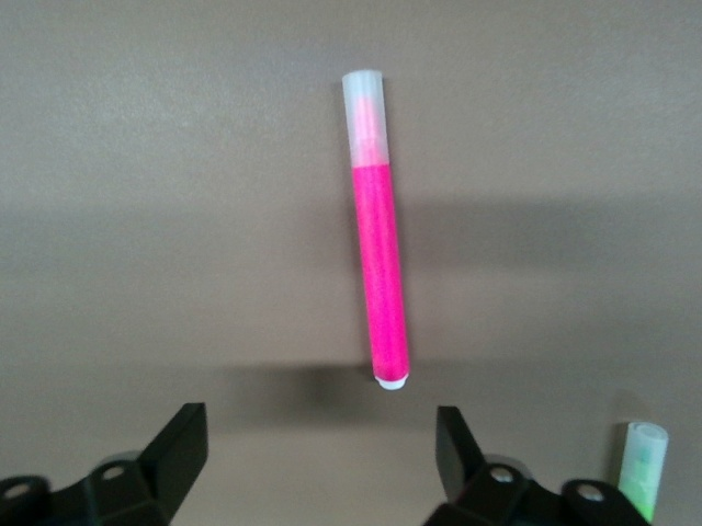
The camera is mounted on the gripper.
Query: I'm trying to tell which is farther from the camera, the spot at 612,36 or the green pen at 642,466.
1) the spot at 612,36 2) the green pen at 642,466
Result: 2
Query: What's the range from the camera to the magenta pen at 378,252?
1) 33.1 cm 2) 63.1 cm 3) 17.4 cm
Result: 3
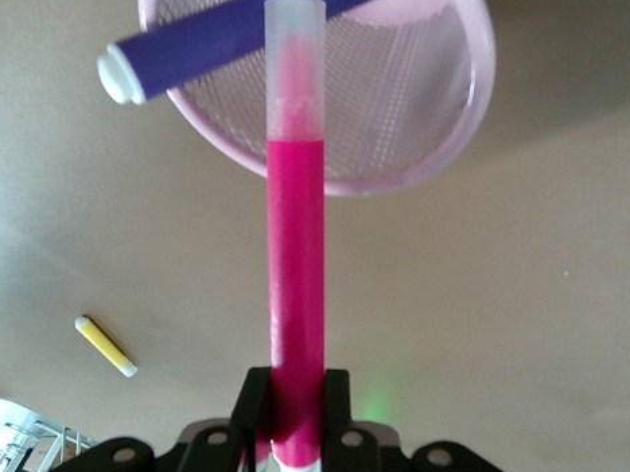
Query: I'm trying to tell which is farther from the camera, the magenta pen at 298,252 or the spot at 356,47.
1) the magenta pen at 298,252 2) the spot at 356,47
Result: 2
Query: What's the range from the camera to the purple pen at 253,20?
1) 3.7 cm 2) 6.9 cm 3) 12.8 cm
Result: 3
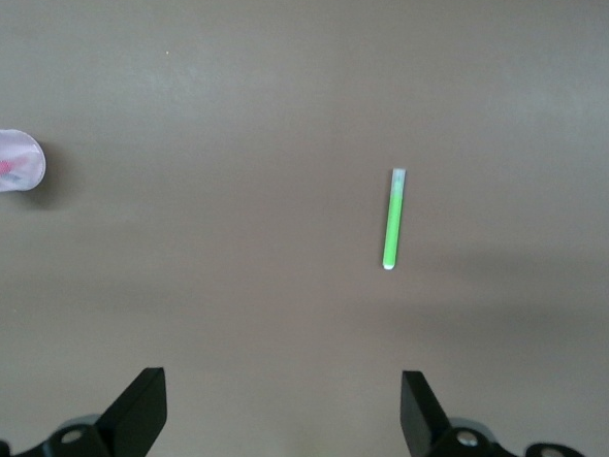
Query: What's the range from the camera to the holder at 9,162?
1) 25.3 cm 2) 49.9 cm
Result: 2
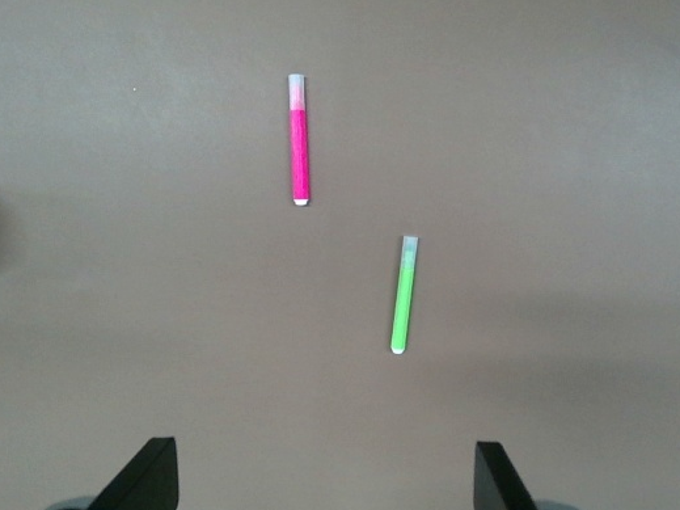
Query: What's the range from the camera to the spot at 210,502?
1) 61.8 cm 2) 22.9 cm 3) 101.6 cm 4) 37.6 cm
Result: 1
